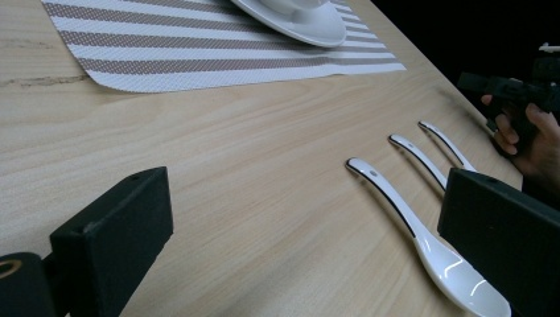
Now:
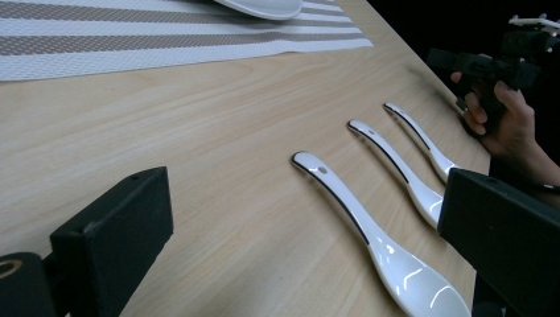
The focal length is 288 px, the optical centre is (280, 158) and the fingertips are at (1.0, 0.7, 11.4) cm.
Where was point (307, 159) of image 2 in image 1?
[359, 163]
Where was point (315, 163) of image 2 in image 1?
[366, 167]
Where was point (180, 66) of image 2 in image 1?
[256, 84]
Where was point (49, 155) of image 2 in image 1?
[181, 146]
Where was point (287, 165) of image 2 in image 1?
[343, 168]
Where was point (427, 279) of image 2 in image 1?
[466, 272]
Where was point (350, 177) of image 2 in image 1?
[394, 182]
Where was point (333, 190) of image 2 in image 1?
[383, 189]
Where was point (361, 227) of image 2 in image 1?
[407, 222]
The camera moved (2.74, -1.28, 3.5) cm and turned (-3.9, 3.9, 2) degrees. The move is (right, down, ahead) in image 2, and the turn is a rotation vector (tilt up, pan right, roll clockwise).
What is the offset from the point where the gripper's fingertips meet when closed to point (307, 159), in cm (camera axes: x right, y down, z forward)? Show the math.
Same point in image 1: (359, 163)
Lens distortion: small
With the camera's turn undone = (359, 163) rotated by (3.9, -3.9, -2) degrees = (338, 141)
Parallax in x = 338 − 307 = 31 px
Pixels from centre = 338 − 280 = 58 px
Depth = (focal length × move right − pixels from centre × move ahead) ÷ parallax = (288 × 2.74 − 58 × 3.5) ÷ 31 = (789.12 − 203) ÷ 31 = 586.12 ÷ 31 = 18.9 cm
Right of the camera = (x − centre x) × depth ÷ focal length = (307 − 280) × 18.9 ÷ 288 = 1.8 cm
Down from the camera = (y − centre y) × depth ÷ focal length = (159 − 158) × 18.9 ÷ 288 = 0.1 cm
Offset = (right, down, depth) − fingertips = (1.8, 0.1, 18.9) − (1.0, 0.7, 11.4) = (0.8, -0.6, 7.5) cm
Between the fingers? no
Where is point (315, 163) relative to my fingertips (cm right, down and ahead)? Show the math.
Same point in image 1: (366, 167)
Lens distortion: small
With the camera's turn undone = (366, 167) rotated by (3.9, -3.9, -2) degrees = (345, 145)
Parallax in x = 345 − 315 = 30 px
Pixels from centre = 345 − 280 = 65 px
Depth = (focal length × move right − pixels from centre × move ahead) ÷ parallax = (288 × 2.74 − 65 × 3.5) ÷ 30 = (789.12 − 227.5) ÷ 30 = 561.62 ÷ 30 = 18.7 cm
Right of the camera = (x − centre x) × depth ÷ focal length = (315 − 280) × 18.7 ÷ 288 = 2.3 cm
Down from the camera = (y − centre y) × depth ÷ focal length = (163 − 158) × 18.7 ÷ 288 = 0.3 cm
Offset = (right, down, depth) − fingertips = (2.3, 0.3, 18.7) − (1.0, 0.7, 11.4) = (1.3, -0.4, 7.3) cm
Between the fingers? no
